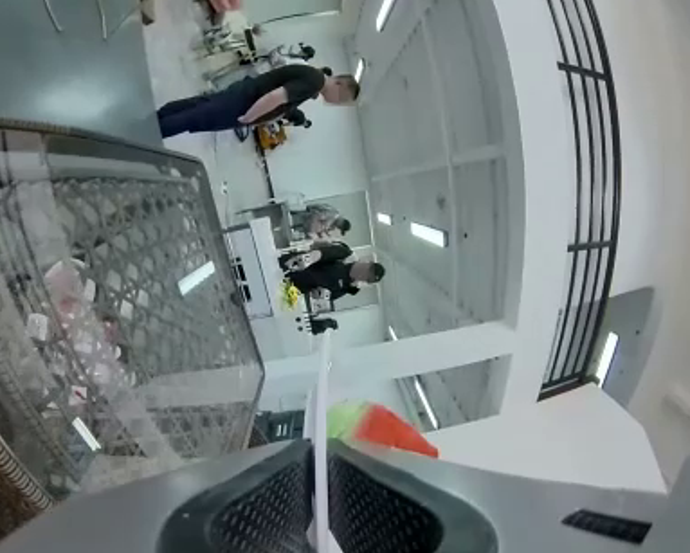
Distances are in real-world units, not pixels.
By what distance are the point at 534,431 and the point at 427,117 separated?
3.586 metres

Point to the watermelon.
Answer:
(375, 427)

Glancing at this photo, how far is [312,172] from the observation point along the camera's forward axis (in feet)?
17.509

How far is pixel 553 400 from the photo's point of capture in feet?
7.376

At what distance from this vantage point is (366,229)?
5.760 meters

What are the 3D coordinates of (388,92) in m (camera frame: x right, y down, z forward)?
(0.741, -2.976, 4.049)

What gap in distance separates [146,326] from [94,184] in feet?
0.648

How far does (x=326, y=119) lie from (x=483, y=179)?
3.747 meters

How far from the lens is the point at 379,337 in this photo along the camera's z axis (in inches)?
233.18

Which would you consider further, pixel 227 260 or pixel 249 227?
pixel 249 227

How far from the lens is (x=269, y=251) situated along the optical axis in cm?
177.9

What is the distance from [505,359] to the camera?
7.089 feet

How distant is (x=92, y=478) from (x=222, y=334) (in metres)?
0.399

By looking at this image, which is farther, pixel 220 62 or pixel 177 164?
pixel 220 62

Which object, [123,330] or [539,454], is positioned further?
[539,454]

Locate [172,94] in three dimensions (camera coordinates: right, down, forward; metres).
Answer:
(-1.591, -1.810, 2.086)

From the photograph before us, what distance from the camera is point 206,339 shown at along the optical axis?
1.527 feet

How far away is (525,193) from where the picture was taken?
167.3cm
